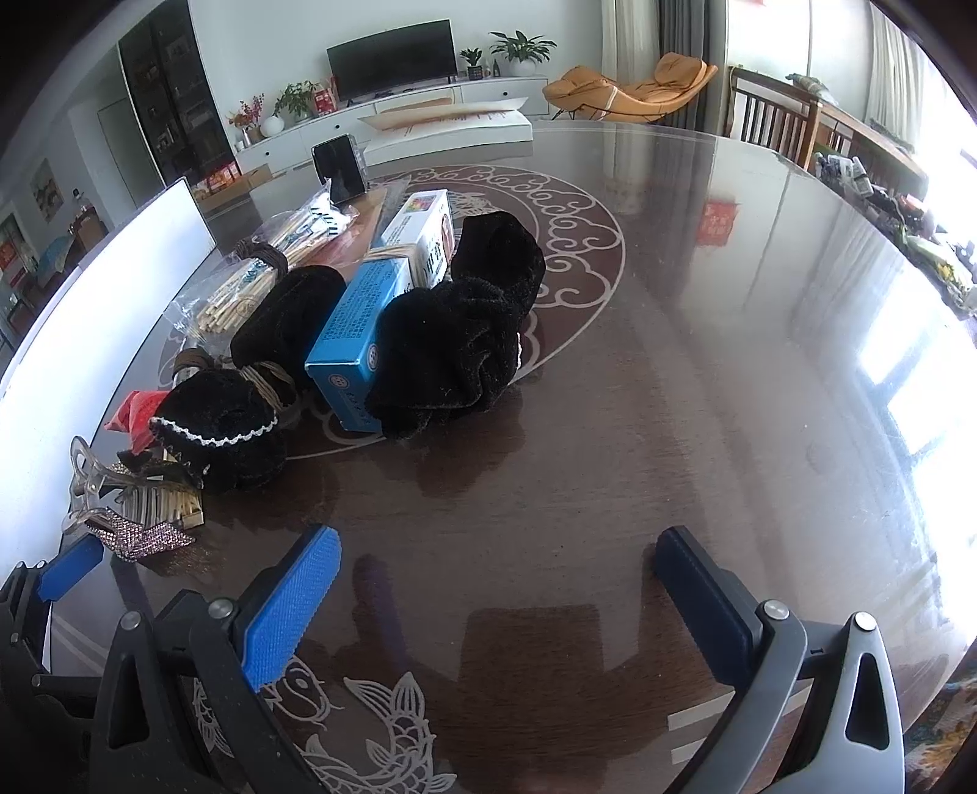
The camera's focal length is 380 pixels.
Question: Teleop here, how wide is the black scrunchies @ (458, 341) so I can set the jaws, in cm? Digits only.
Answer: 4.5

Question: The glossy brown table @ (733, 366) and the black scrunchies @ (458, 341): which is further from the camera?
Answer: glossy brown table

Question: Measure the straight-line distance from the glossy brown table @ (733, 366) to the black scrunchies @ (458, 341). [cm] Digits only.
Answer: 12.9

